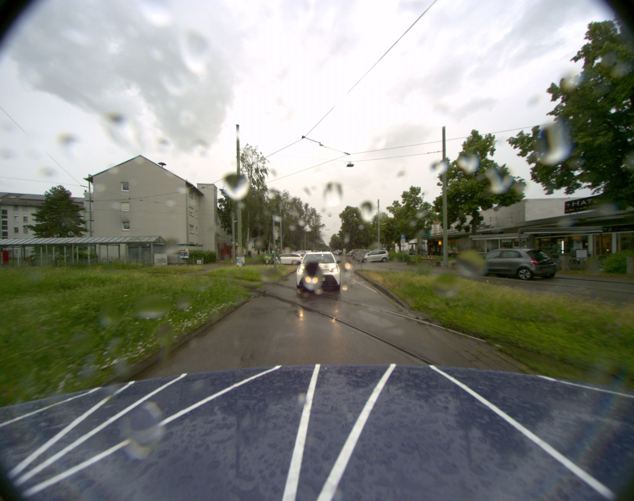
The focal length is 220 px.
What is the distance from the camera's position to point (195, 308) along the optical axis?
5342 millimetres

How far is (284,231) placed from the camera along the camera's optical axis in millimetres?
44528

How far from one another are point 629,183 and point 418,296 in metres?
12.5

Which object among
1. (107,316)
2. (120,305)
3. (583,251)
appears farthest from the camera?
(583,251)

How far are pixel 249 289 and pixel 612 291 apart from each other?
1357 centimetres

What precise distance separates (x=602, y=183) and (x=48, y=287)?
26.2 meters

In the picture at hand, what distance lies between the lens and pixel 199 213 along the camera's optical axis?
3719 cm

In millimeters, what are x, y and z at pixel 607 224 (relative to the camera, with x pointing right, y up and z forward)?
(21137, 2063, 16241)

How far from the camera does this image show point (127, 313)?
14.1ft

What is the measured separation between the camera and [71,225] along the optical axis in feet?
162

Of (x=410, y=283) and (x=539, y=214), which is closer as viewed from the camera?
(x=410, y=283)

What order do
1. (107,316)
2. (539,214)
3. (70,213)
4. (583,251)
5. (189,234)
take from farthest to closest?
(70,213), (189,234), (539,214), (583,251), (107,316)

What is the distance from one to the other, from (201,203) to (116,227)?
11669mm

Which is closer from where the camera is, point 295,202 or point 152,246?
point 152,246

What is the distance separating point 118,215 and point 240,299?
111 feet

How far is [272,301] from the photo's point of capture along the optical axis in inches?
295

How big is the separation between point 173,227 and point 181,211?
8.48ft

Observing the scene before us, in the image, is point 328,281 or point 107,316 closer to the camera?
point 107,316

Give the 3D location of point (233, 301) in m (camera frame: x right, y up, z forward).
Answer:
(-2.57, -1.46, 6.77)

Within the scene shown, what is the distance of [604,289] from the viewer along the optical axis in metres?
8.49

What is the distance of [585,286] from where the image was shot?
900 centimetres

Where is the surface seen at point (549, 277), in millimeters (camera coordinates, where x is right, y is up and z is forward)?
(11270, -1179, 10851)

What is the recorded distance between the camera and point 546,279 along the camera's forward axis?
35.7 ft
